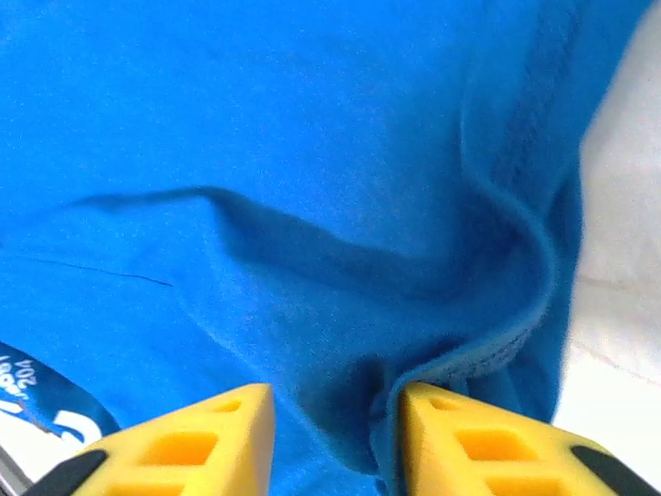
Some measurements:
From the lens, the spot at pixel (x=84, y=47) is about 16.1 centimeters away.
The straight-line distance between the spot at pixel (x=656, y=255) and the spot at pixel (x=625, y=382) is 3.4 centimeters.
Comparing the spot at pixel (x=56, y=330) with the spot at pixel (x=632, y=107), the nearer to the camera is the spot at pixel (x=632, y=107).
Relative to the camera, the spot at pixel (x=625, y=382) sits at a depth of 10.9 centimeters.
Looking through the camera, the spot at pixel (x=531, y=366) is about 11.5 centimeters away.
